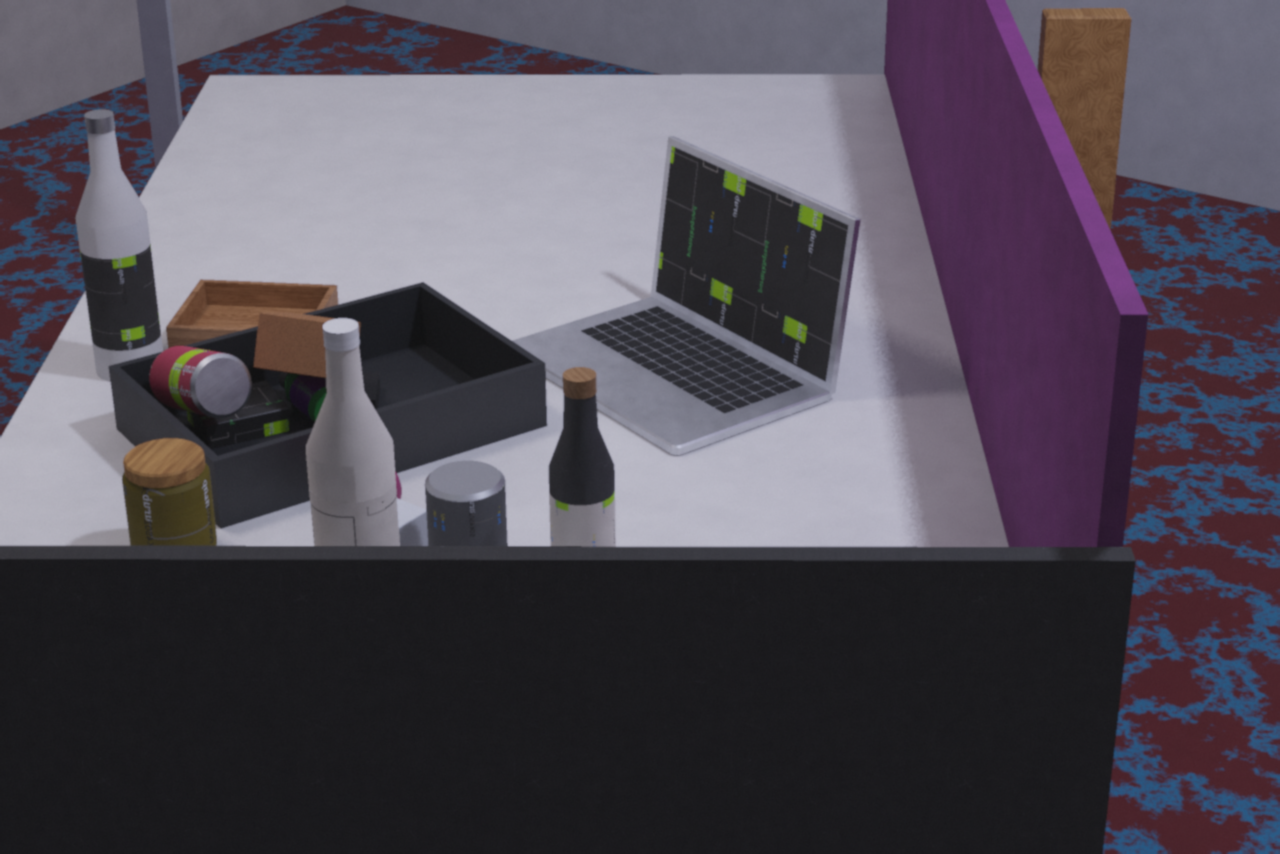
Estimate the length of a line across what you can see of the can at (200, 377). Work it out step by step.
True span ≈ 6.3 cm
Opposite edges: (194, 412), (206, 350)
Span in pixels = sqrt((206 - 194)^2 + (412 - 350)^2) = 63 px
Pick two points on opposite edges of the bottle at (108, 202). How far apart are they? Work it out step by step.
True span ≈ 28.0 cm
Opposite edges: (97, 110), (129, 359)
Span in pixels = sqrt((129 - 97)^2 + (359 - 110)^2) = 251 px
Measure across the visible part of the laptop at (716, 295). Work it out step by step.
True span ≈ 32.4 cm
Opposite edges: (634, 431), (784, 185)
Span in pixels = sqrt((784 - 634)^2 + (431 - 185)^2) = 288 px
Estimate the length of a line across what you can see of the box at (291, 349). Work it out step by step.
True span ≈ 6.3 cm
Opposite edges: (288, 372), (296, 313)
Span in pixels = sqrt((296 - 288)^2 + (372 - 313)^2) = 60 px
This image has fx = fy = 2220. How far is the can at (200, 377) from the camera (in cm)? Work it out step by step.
Depth = focal length * true span / span in pixels = 2220 * 6.3 / 63 = 222.0 cm
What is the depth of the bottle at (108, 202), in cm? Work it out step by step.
Depth = focal length * true span / span in pixels = 2220 * 28.0 / 251 = 247.6 cm
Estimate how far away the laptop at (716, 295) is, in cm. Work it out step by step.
Depth = focal length * true span / span in pixels = 2220 * 32.4 / 288 = 249.8 cm
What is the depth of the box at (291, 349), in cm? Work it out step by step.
Depth = focal length * true span / span in pixels = 2220 * 6.3 / 60 = 233.1 cm
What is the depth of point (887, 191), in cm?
296.6
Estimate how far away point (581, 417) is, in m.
1.958
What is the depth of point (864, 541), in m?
2.149
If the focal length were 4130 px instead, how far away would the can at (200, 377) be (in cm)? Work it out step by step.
Depth = focal length * true span / span in pixels = 4130 * 6.3 / 63 = 413.0 cm
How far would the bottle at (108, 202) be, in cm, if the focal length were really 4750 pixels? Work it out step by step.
Depth = focal length * true span / span in pixels = 4750 * 28.0 / 251 = 529.9 cm
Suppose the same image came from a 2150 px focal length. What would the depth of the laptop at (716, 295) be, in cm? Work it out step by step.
Depth = focal length * true span / span in pixels = 2150 * 32.4 / 288 = 241.9 cm
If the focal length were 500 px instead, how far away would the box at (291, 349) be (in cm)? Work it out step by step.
Depth = focal length * true span / span in pixels = 500 * 6.3 / 60 = 52.5 cm
